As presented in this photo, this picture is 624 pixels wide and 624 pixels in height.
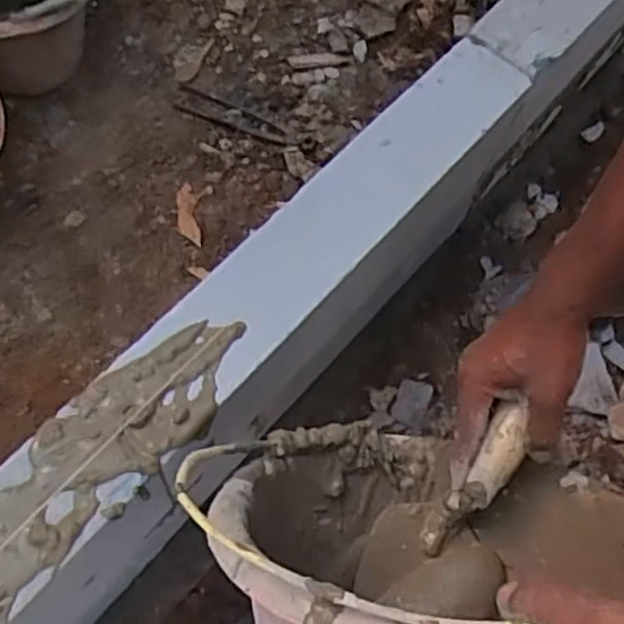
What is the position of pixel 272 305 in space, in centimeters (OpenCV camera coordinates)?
(-3.9, -0.6, 72.1)

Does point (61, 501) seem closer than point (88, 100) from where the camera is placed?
Yes

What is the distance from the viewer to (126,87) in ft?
4.480

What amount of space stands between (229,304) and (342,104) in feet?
2.562

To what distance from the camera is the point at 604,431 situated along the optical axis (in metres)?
1.073

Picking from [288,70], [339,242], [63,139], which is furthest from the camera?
[288,70]

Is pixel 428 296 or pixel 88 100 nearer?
pixel 428 296

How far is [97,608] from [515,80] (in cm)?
81.3

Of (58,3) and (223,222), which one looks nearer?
(58,3)

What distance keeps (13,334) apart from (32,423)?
0.493ft

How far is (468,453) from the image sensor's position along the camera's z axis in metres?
0.537

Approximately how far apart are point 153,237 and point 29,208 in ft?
0.693

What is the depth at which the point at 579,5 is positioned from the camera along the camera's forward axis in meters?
0.917

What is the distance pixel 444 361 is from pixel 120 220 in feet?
1.905

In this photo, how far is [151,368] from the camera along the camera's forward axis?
2.211 ft

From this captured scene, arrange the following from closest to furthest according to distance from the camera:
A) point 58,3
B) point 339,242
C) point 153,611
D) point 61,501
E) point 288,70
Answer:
point 61,501 < point 339,242 < point 153,611 < point 58,3 < point 288,70

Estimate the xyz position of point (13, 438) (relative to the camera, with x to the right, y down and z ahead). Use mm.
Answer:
(-423, 179, 1036)

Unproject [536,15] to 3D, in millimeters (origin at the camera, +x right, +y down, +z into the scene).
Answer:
(276, -366, 912)

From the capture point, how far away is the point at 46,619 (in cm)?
80.4

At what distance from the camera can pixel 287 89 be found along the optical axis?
1.387 meters

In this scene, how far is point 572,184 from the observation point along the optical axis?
4.423 ft

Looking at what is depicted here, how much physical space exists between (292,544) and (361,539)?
62 millimetres

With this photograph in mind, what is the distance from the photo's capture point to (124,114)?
131.5 centimetres
